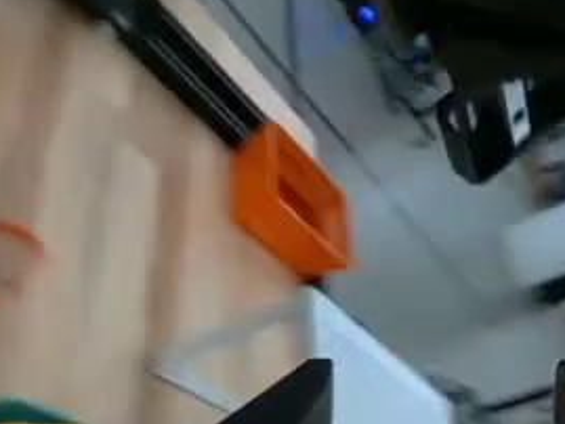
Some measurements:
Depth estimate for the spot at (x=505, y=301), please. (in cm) Around 477.6 cm.
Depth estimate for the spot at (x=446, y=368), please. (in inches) Its depth is about 142.0 in.
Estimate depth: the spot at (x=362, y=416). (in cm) About 42.0 cm.
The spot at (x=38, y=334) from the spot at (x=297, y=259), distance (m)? Straight line: 0.341 m.
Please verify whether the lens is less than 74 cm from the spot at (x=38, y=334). Yes
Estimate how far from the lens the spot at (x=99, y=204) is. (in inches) The depth is 20.6 in.
